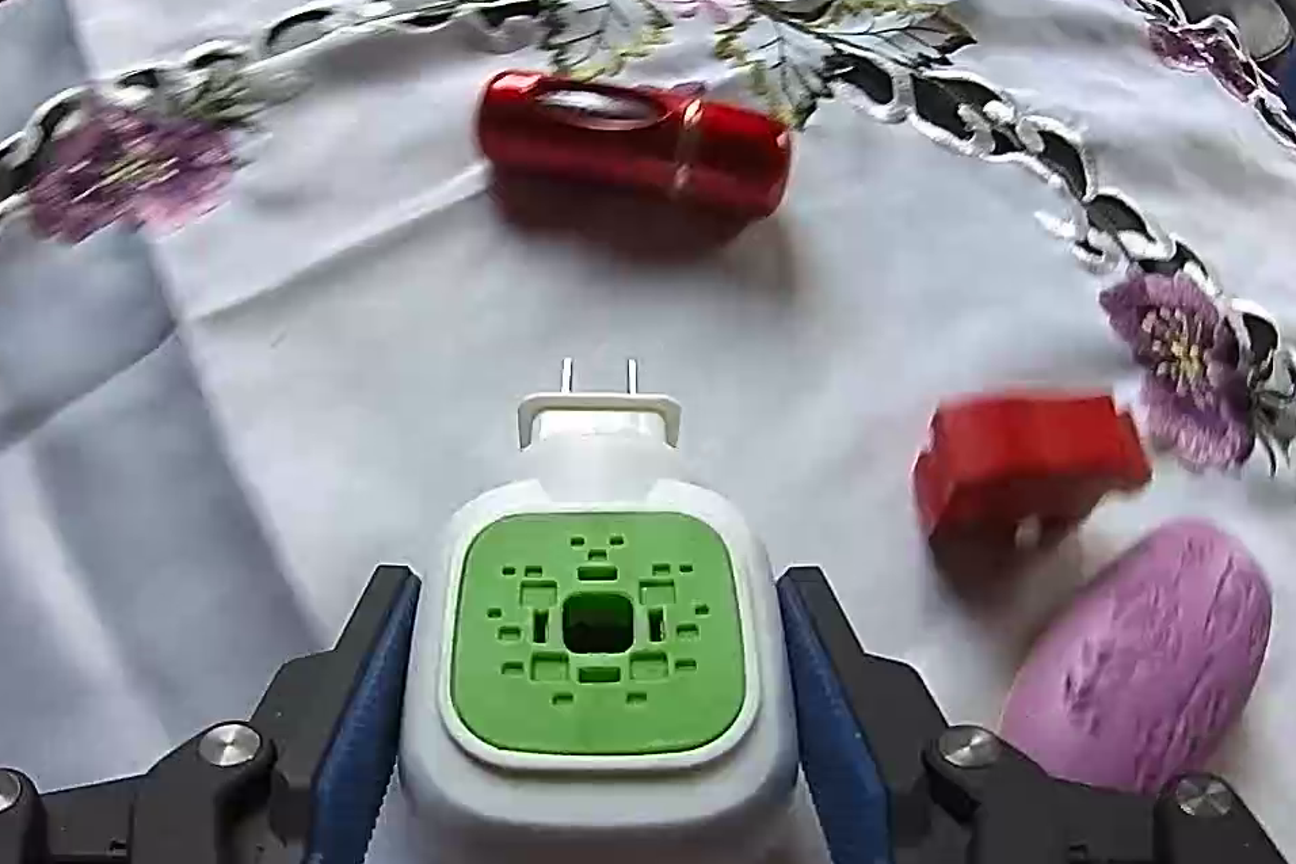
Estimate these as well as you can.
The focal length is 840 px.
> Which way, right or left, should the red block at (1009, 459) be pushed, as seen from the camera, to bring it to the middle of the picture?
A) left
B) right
A
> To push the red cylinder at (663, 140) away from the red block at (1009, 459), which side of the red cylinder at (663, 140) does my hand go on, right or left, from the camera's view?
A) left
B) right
B
